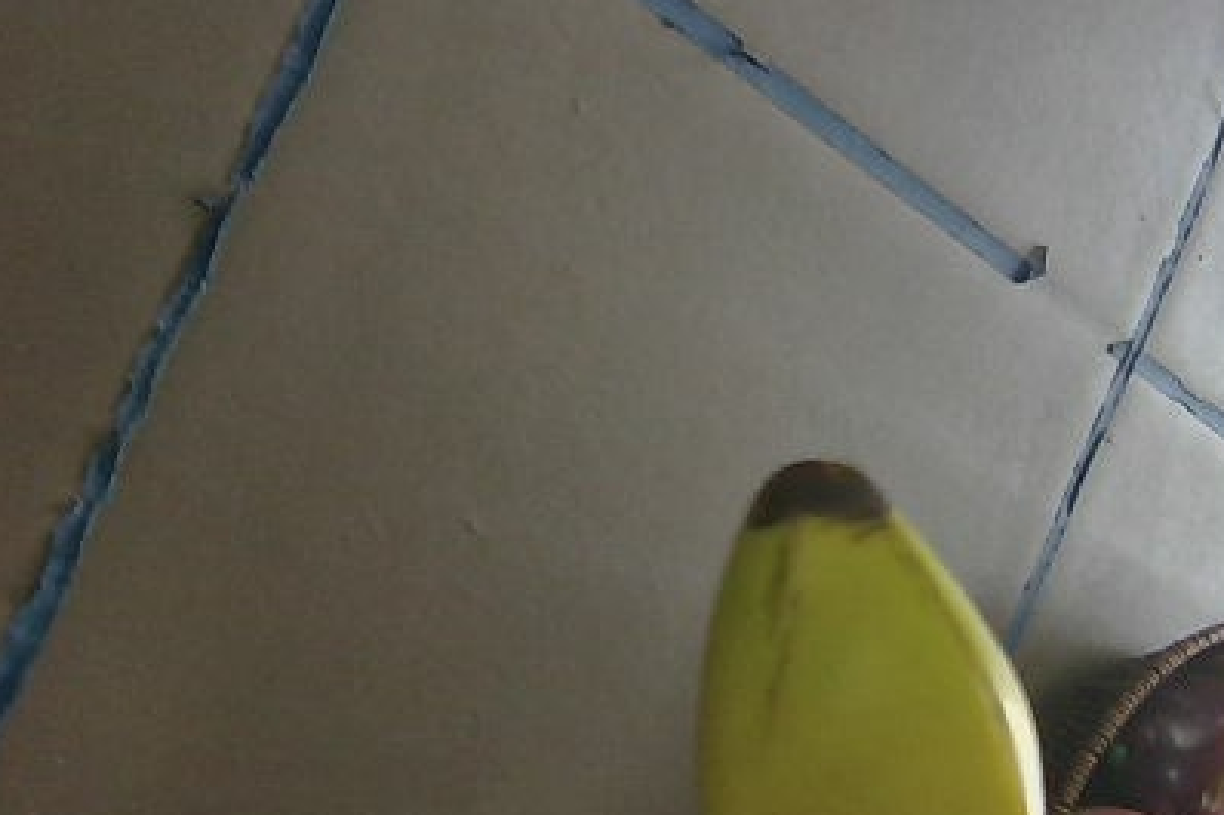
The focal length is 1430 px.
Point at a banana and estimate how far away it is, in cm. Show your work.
Location: (865, 742)
Opposite edges: (703, 783), (1038, 766)
Span in pixels = sqrt((1038 - 703)^2 + (783 - 766)^2) = 335 px
True span: about 3.3 cm
Depth = focal length * true span / span in pixels = 1430 * 3.3 / 335 = 14.1 cm
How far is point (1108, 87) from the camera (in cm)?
57.9
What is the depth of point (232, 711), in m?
0.39
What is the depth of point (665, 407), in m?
0.46
